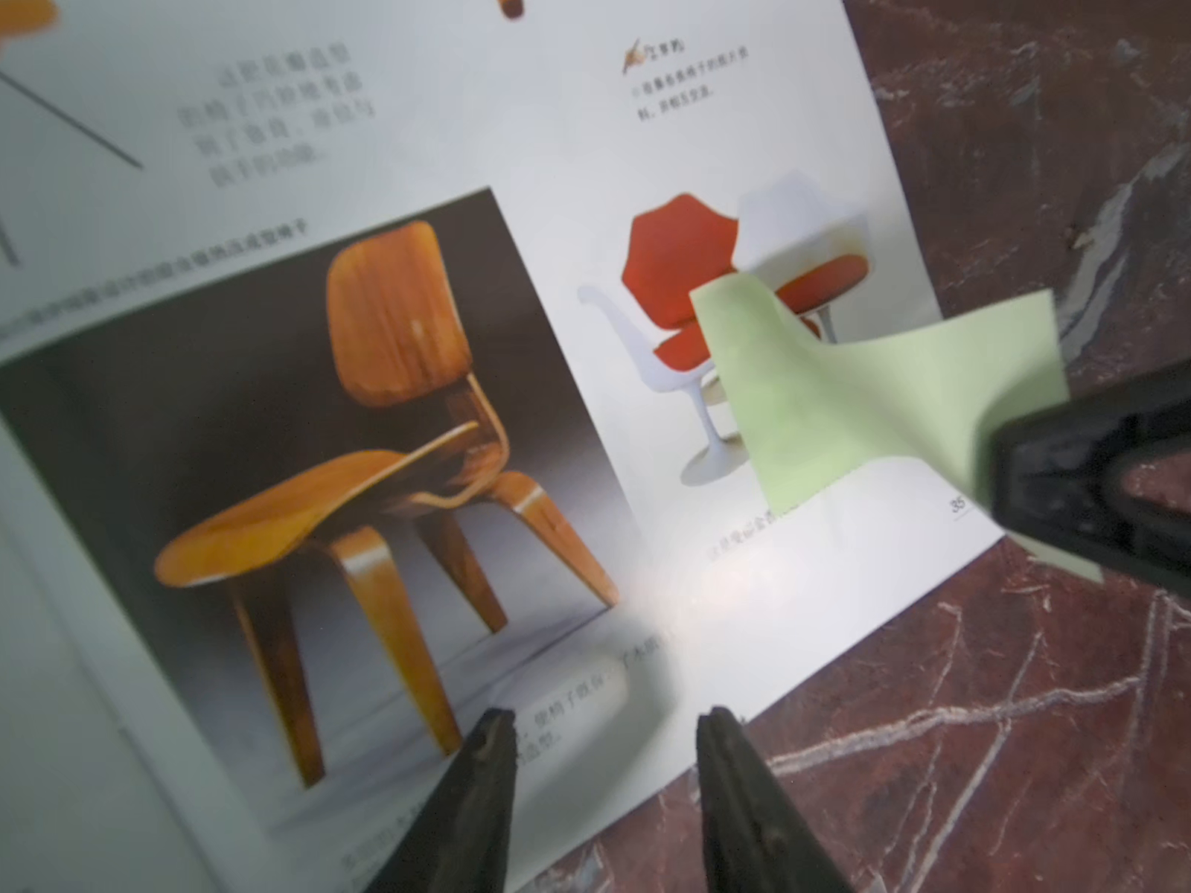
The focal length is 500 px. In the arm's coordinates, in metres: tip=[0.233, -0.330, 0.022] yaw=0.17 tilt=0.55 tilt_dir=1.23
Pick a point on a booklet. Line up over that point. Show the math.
Booklet: at (301, 258)
Going straight down, the gripper lands at: (593, 705)
Error right in the image ≈ -0.053 m
Error up in the image ≈ 0.080 m
Image right, in the arm's axes = (cos(yaw), sin(yaw)) = (cos(0.17), sin(0.17)) = (0.986, 0.169)
Image up, in the arm's axes = (-sin(yaw), cos(yaw)) = (-0.169, 0.986)
Move = error right × image right + error up × image up = -0.053 × (0.986, 0.169) + 0.080 × (-0.169, 0.986) = (-0.066, 0.070) m
Target = tip + move = (0.233, -0.330) + (-0.066, 0.070) = (0.167, -0.260) m
Distance to move = √((-0.066)² + 0.070²) = 0.096 m
Lined up before the move (within 0.02 m)? 0.096 ≥ 0.02, so no
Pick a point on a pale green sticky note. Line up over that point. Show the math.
Pale green sticky note: at (956, 373)
Going straight down, the gripper lands at: (593, 705)
Error right in the image ≈ 0.050 m
Error up in the image ≈ 0.060 m
Image right, in the arm's axes = (cos(yaw), sin(yaw)) = (cos(0.17), sin(0.17)) = (0.986, 0.169)
Image up, in the arm's axes = (-sin(yaw), cos(yaw)) = (-0.169, 0.986)
Move = error right × image right + error up × image up = 0.050 × (0.986, 0.169) + 0.060 × (-0.169, 0.986) = (0.039, 0.068) m
Target = tip + move = (0.233, -0.330) + (0.039, 0.068) = (0.272, -0.262) m
Distance to move = √(0.039² + 0.068²) = 0.078 m
Lined up before the move (within 0.02 m)? 0.078 ≥ 0.02, so no
